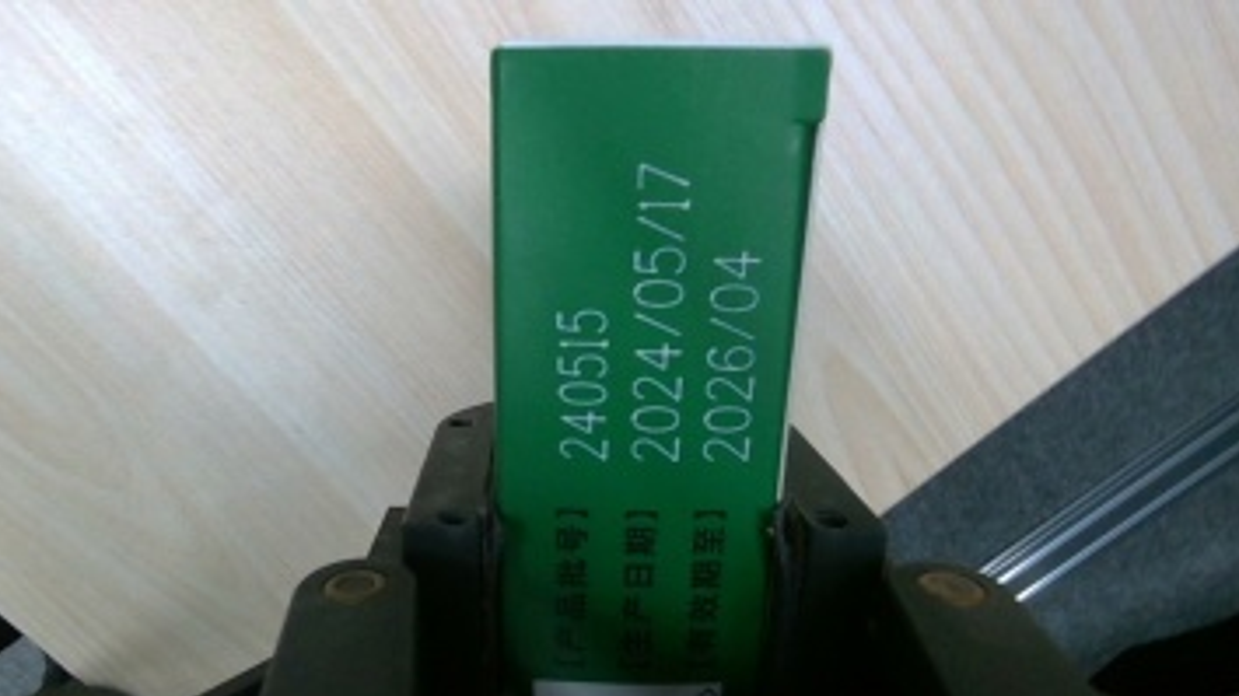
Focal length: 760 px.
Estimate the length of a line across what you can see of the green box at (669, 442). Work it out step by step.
Physical span ≈ 2.8 cm
Endpoints: (498, 442), (782, 442)
Span in the image = 782 − 498 = 284 px
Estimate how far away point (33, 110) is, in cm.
20.1
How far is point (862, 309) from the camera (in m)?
0.235
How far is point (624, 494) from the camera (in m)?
0.077
